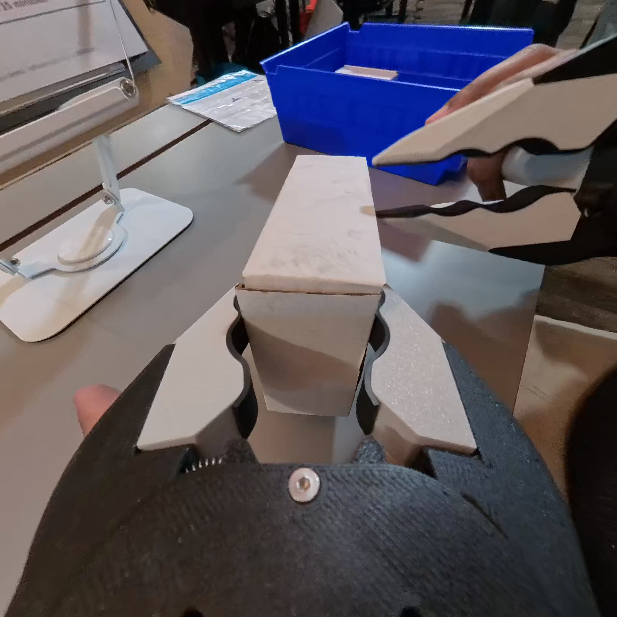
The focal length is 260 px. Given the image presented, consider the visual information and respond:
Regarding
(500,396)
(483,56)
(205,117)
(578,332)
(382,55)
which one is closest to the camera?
(500,396)

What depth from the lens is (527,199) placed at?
0.128m

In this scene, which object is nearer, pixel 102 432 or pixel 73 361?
pixel 102 432

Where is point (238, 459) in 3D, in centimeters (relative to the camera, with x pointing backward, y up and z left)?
(-5.7, -3.3, 1.5)

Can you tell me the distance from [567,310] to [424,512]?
1362mm

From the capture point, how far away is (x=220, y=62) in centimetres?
231.2

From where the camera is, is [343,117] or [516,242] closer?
[516,242]

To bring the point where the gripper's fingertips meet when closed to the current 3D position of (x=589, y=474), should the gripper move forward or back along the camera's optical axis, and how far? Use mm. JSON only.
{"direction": "forward", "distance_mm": 44}

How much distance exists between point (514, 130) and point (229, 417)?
0.156 m

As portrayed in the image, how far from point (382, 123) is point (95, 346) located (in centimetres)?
39.6

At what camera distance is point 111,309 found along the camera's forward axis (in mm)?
269

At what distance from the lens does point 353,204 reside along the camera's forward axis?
0.423 ft

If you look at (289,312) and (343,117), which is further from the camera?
(343,117)

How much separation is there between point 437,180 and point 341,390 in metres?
0.310

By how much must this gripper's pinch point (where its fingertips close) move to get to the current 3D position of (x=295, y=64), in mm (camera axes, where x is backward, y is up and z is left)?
(-241, 357, 19)

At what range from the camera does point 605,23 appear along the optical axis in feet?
4.054

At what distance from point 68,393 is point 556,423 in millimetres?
436

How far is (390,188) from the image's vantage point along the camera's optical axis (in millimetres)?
341

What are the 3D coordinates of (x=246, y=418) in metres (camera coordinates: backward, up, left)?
(-0.073, -0.031, 0.018)

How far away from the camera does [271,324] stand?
0.347ft

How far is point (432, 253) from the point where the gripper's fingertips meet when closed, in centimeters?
18.1

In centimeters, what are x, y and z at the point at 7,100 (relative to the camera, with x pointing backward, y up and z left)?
(-17.6, 14.1, 20.4)

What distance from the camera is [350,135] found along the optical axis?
0.353 meters

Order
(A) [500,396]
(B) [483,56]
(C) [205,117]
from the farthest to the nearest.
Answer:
1. (C) [205,117]
2. (B) [483,56]
3. (A) [500,396]

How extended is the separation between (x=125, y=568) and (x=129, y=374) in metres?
0.227

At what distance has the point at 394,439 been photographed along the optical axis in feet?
0.220

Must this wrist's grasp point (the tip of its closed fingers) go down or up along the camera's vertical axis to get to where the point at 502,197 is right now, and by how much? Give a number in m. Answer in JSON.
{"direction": "up", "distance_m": 0.062}
